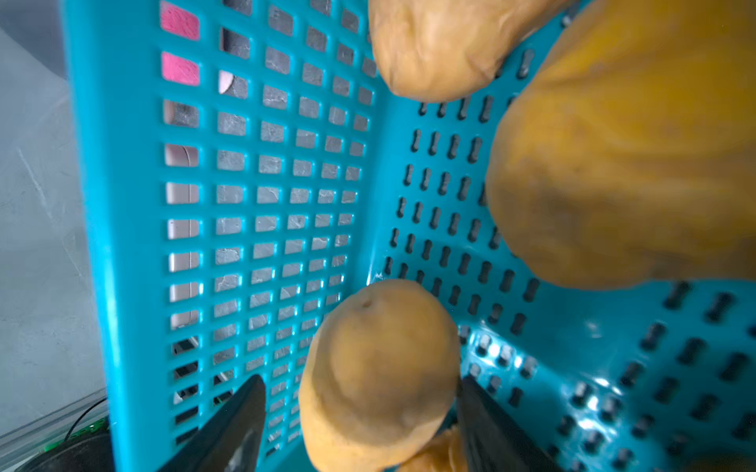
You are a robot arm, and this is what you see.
how far is the potato at pixel (x=397, y=417) off the gripper centerline, left or right, in millimeters? Return JSON. Use signs: + is right.
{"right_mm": 10}
Looking through the gripper camera, what's the vertical distance between the gripper's aim line and the teal plastic basket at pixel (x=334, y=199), in millimeters? Return JSON. Count down as positive.
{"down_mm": -47}
How far across, left or right, is the teal plastic basket from the jaws, in millimeters? Return JSON. Use signs: + is right.
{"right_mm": -15}
